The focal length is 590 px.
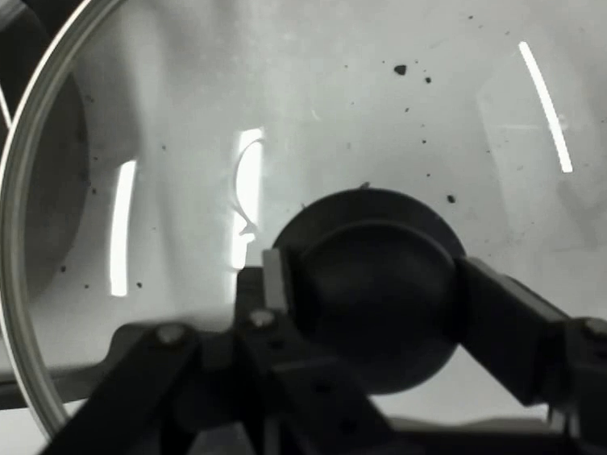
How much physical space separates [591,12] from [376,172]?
0.131m

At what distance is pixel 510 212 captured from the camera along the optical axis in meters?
0.339

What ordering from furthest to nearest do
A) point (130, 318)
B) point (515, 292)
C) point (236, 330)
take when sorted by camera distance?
1. point (130, 318)
2. point (515, 292)
3. point (236, 330)

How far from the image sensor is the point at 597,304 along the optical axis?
355 mm

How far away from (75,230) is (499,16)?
0.262 m

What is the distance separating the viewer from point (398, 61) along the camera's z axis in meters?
0.315

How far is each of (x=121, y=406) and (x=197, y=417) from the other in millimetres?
24

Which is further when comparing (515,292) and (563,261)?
(563,261)

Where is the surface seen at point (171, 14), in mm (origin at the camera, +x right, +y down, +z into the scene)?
(-70, -114, 309)

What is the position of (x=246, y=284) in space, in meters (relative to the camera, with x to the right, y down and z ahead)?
(-0.014, 0.014, 0.148)

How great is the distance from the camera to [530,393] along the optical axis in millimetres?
115

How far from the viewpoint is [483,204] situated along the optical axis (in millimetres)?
337

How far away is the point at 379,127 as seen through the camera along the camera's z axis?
326mm

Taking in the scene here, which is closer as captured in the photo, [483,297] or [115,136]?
[483,297]

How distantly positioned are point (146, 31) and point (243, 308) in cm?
22.6

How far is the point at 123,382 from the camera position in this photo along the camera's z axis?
10.2 centimetres

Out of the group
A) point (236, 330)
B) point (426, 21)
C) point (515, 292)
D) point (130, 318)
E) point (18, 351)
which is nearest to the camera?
point (236, 330)

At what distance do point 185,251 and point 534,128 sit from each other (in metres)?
0.206

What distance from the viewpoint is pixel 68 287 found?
0.355 meters

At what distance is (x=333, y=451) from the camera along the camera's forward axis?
85mm

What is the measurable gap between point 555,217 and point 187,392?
0.284 metres

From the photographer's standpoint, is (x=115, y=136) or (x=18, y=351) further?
(x=115, y=136)

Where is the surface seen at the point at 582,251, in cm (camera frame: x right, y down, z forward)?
(15.6, 1.3, 34.5)
